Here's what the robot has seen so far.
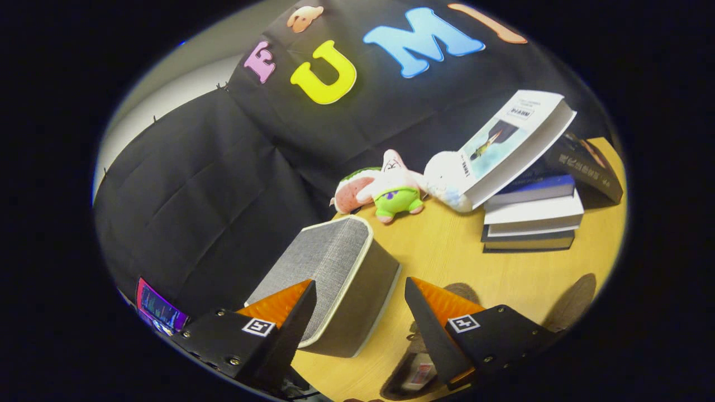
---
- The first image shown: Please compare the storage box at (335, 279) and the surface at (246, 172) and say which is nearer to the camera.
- The storage box at (335, 279)
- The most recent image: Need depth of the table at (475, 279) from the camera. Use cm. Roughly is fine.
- 24 centimetres
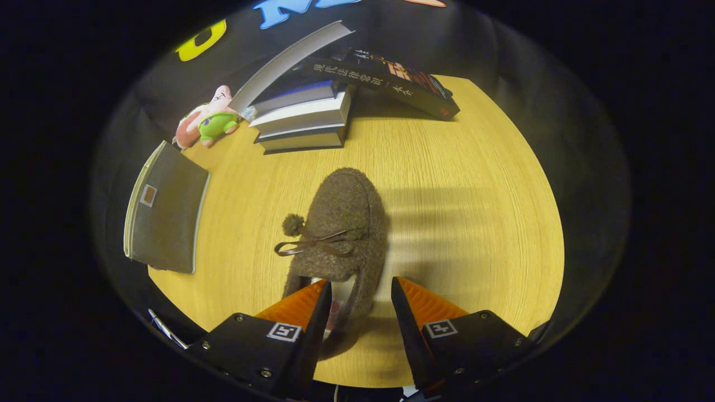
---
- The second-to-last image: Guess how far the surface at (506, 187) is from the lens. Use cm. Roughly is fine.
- 21 centimetres
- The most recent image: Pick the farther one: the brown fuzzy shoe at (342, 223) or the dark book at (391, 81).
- The dark book
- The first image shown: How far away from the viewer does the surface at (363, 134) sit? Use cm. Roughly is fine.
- 71 centimetres
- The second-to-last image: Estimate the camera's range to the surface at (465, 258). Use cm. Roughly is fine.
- 28 centimetres
